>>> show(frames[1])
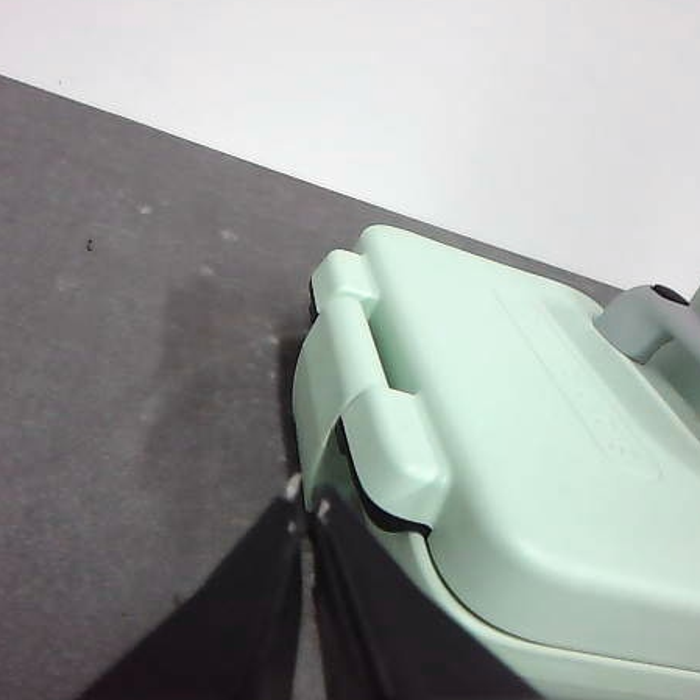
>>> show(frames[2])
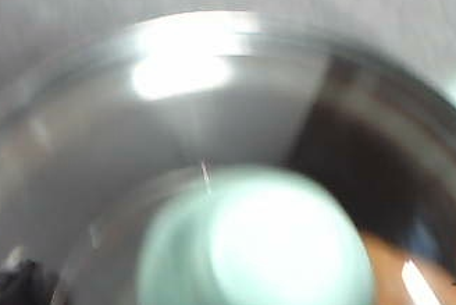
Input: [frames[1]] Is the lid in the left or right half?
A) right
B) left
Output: A
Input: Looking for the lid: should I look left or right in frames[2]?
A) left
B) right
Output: A
